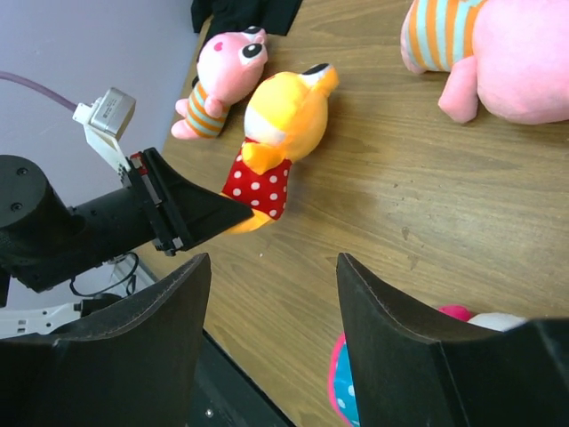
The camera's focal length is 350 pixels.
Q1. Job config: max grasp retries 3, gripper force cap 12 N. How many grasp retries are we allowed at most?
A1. The maximum is 3 grasp retries.

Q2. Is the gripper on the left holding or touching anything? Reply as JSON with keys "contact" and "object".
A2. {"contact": true, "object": "yellow-orange plush toy with a red, white-dotted outfit"}

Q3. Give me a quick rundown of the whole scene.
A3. A wrist or gripper camera looks down at a brown wood-look surface with several colourful plush toys spread over it. A black robot gripper reaches in from the left, and two dark fingers show at the bottom edge. There's also some black cloth at the top and a pale surface on the left.

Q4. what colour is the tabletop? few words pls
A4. Brown, wood-look

Q5. Work out whether the spot at pixel (252,84) or the toy at (280,124) is the more distant one.
A5. The spot at pixel (252,84)

